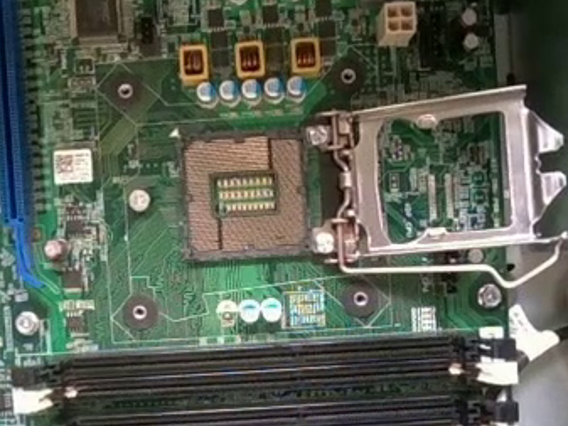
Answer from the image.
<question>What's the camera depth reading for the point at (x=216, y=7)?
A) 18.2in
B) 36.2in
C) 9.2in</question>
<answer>C</answer>
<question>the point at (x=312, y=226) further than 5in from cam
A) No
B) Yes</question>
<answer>B</answer>
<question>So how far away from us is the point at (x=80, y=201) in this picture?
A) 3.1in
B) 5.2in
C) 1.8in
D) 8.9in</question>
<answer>D</answer>
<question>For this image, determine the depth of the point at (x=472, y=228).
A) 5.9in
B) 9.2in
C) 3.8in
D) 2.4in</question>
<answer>B</answer>
